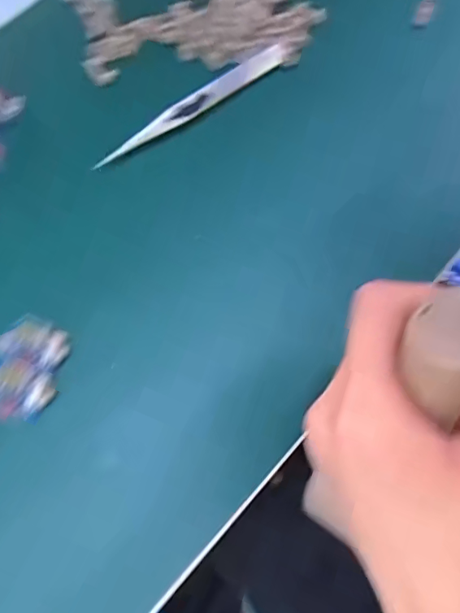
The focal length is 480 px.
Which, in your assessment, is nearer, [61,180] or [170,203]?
[61,180]

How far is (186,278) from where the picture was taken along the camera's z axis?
0.384 m

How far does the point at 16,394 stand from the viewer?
0.741 ft

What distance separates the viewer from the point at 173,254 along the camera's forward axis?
0.364 meters

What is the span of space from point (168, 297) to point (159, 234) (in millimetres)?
60

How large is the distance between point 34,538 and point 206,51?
1.062 ft

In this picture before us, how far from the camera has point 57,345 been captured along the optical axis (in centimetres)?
23.6

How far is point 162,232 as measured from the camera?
345 millimetres

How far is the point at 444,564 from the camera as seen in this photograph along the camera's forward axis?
0.144m

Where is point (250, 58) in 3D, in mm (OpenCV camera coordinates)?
(12, -149, 286)

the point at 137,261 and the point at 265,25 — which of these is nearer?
the point at 265,25

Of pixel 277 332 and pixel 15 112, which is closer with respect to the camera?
pixel 15 112

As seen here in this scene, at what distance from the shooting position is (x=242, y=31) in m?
0.289

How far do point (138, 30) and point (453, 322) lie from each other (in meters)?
0.255

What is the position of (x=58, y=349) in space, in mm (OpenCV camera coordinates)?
(-85, 22, 236)

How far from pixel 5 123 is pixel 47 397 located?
161 mm

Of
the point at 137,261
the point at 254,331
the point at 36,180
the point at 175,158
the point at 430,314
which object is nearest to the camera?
the point at 430,314

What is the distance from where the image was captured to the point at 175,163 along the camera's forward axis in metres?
0.308

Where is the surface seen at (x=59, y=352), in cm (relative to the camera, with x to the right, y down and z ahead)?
(-8.4, 2.3, 23.6)

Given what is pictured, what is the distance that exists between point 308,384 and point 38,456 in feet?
0.822

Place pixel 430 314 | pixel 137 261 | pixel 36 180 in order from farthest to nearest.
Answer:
pixel 137 261
pixel 36 180
pixel 430 314

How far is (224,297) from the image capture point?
1.375 ft
